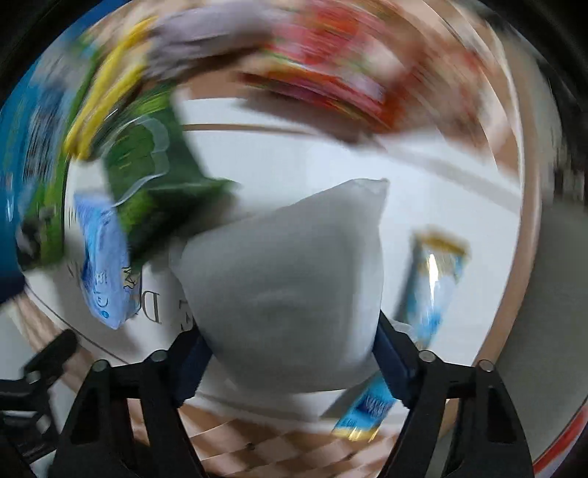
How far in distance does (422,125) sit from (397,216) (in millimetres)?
86

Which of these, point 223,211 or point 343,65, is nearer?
point 343,65

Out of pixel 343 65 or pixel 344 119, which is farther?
pixel 344 119

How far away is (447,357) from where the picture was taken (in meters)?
0.178

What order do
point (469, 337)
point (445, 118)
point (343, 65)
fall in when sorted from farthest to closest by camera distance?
point (469, 337) → point (445, 118) → point (343, 65)

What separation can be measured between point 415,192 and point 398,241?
0.044 metres

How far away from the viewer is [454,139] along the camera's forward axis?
5.83 inches

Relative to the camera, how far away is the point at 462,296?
169 mm

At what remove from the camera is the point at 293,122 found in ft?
0.521

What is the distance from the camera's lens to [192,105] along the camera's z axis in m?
0.158

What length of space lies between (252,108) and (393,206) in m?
0.138

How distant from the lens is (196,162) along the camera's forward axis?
164mm

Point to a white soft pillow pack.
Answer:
(290, 279)

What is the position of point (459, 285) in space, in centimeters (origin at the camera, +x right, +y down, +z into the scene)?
(15.9, 3.5, 16.7)

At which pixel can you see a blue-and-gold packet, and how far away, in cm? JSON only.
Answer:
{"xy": [433, 283], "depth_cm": 16.0}

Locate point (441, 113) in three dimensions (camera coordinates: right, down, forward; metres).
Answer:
(0.137, -0.122, 0.144)

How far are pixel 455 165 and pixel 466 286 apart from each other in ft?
0.372

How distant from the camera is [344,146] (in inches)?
6.27

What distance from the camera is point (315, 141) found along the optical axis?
6.32 inches
